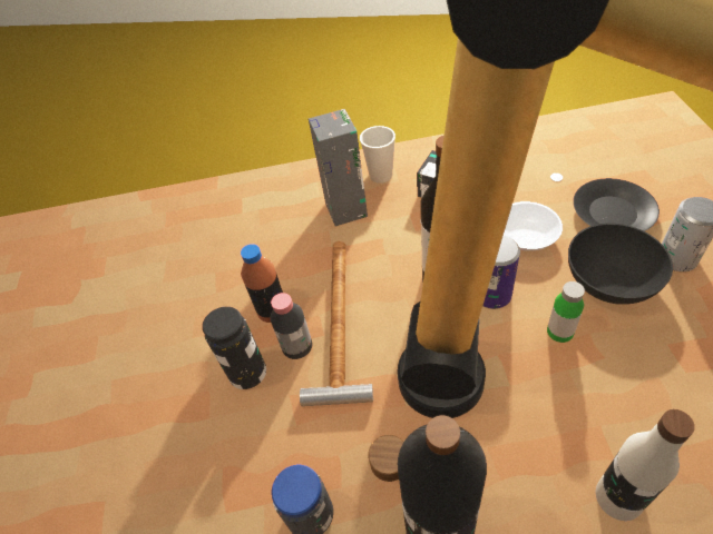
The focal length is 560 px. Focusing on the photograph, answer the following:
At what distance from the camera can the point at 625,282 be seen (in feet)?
3.072

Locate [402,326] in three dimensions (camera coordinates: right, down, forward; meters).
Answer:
(0.078, 0.101, 0.932)

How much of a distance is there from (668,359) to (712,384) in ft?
0.214

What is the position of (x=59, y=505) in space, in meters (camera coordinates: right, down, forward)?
(-0.420, 0.339, 0.801)

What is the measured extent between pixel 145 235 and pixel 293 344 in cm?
45.9

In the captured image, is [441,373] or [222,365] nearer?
[441,373]

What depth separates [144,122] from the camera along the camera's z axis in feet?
8.143

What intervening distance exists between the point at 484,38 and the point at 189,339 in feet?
2.460

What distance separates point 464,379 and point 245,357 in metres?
0.319

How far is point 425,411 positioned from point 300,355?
225mm

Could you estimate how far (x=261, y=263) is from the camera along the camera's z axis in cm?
87.6

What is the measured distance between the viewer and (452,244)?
56.6 centimetres

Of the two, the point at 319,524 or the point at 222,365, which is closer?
the point at 319,524

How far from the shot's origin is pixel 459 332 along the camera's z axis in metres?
0.685

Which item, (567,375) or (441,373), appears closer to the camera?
(441,373)

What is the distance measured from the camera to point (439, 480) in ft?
1.657

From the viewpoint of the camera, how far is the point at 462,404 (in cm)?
79.6

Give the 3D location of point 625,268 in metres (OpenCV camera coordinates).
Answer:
(0.469, 0.003, 0.953)

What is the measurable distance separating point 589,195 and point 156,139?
6.235 ft

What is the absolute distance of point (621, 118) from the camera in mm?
1225

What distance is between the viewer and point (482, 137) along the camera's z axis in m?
0.455
